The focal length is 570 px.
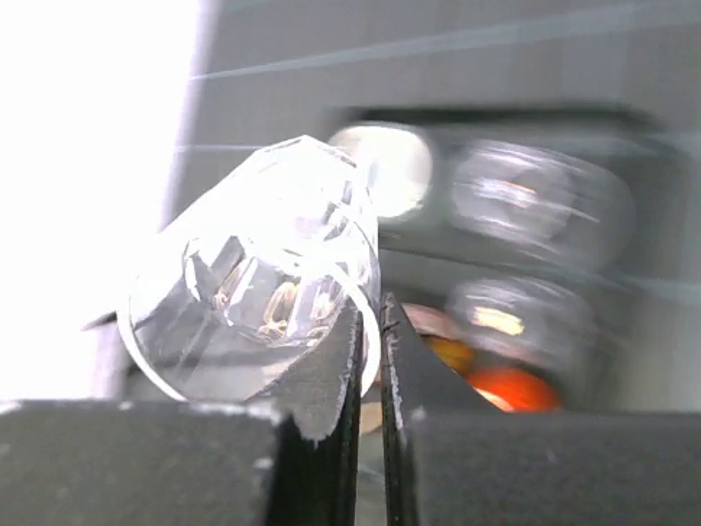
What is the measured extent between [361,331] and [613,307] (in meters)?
0.38

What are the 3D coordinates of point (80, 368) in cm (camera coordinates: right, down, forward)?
(-40.5, 15.8, 88.1)

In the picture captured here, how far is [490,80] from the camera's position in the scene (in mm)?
541

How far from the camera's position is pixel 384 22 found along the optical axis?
25.74 inches

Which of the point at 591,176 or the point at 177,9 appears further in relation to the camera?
the point at 177,9

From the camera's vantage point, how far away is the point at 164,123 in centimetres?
89.4

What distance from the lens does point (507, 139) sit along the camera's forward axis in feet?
1.70

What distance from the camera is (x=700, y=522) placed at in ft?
0.10

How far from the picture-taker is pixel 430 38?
600 mm

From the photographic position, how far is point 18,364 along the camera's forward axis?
821 millimetres

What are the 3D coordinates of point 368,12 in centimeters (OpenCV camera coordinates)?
(2.2, -30.6, 67.4)

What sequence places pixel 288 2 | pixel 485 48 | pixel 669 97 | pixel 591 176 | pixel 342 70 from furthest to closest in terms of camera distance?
pixel 288 2, pixel 342 70, pixel 485 48, pixel 669 97, pixel 591 176

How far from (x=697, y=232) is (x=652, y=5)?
19.6cm

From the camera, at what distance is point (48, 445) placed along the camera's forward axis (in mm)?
34

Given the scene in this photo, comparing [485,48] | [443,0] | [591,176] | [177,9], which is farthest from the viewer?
[177,9]

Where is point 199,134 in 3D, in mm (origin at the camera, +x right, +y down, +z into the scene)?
(-238, -205, 901)

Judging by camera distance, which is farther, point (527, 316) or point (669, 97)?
point (669, 97)

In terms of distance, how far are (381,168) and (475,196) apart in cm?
8.7

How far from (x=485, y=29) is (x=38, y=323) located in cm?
71.4

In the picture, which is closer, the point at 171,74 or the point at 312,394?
the point at 312,394

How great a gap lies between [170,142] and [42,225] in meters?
0.22

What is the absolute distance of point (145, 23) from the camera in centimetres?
84.4

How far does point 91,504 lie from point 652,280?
45.4cm
